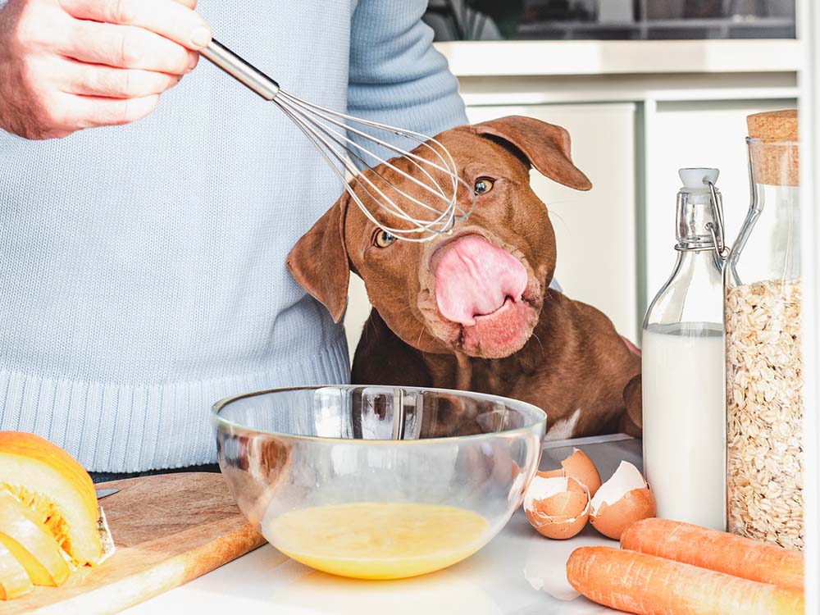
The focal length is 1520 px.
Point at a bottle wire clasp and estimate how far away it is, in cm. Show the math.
Position in the image: (717, 223)
Edge pixels: (711, 181), (722, 261)
Apparent size = sqrt((722 - 711)**2 + (261 - 181)**2) = 81 px
Real size ~ 5.1 cm
Depth = focal length * real size / apparent size = 1520 * 5.1 / 81 = 95.7 cm
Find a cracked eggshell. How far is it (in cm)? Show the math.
Position in the image: (621, 502)
Edge pixels: (600, 532), (640, 473)
Apparent size = sqrt((640 - 600)**2 + (532 - 473)**2) = 71 px
Real size ~ 4.4 cm
Depth = focal length * real size / apparent size = 1520 * 4.4 / 71 = 94.2 cm
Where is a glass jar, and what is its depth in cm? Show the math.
Position in the image: (767, 344)
Edge pixels: (763, 538), (770, 115)
Apparent size = sqrt((770 - 763)**2 + (538 - 115)**2) = 423 px
Real size ~ 24.5 cm
Depth = focal length * real size / apparent size = 1520 * 24.5 / 423 = 88.0 cm
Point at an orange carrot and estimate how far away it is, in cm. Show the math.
Position in the image: (716, 550)
Edge pixels: (624, 530), (801, 571)
Apparent size = sqrt((801 - 624)**2 + (571 - 530)**2) = 182 px
Real size ~ 10.3 cm
Depth = focal length * real size / apparent size = 1520 * 10.3 / 182 = 86.0 cm
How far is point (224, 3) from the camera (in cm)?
112.3
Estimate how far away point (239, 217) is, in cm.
114.8
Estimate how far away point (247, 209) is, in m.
1.153
